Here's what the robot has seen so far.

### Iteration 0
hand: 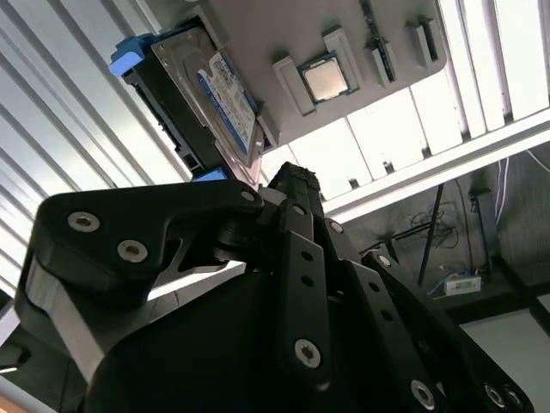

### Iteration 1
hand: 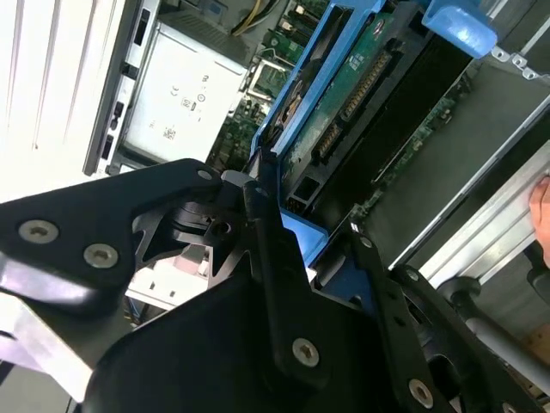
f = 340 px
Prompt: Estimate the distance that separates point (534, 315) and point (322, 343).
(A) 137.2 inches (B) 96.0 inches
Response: B

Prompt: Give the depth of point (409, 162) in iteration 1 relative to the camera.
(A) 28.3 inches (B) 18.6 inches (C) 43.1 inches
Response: B

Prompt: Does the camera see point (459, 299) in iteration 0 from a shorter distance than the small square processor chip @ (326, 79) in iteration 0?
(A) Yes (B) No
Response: B

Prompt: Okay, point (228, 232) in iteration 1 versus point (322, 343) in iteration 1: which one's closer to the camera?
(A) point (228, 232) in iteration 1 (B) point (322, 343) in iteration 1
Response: B

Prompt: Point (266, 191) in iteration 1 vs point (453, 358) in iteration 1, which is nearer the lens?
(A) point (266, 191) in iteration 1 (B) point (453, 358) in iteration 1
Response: B

